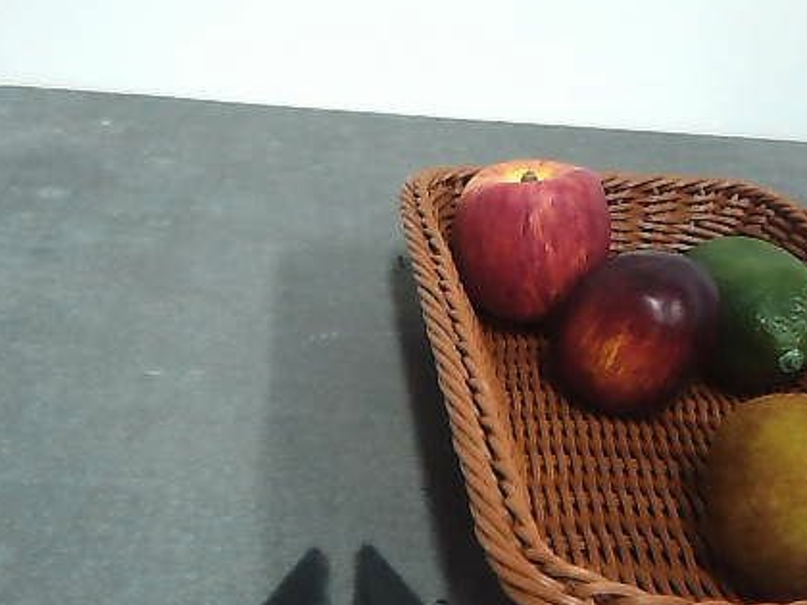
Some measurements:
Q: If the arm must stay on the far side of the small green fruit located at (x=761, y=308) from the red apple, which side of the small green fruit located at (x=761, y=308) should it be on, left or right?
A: right
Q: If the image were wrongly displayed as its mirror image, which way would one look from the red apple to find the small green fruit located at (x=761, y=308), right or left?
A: left
